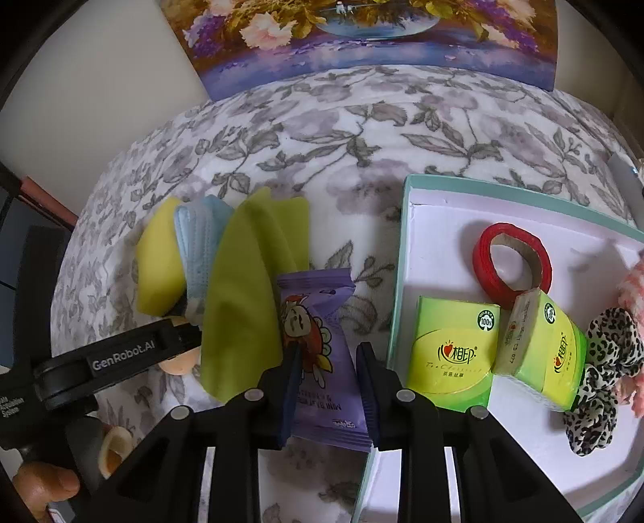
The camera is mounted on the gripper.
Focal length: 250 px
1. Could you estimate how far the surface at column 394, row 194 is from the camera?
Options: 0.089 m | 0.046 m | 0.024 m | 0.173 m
0.173 m
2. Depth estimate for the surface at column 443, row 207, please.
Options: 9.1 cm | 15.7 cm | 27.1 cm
15.7 cm
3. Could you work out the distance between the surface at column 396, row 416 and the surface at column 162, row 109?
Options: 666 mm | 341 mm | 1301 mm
666 mm
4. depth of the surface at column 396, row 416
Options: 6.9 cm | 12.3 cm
6.9 cm
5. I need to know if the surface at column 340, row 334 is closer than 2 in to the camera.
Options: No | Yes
No
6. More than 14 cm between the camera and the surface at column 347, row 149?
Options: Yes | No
Yes
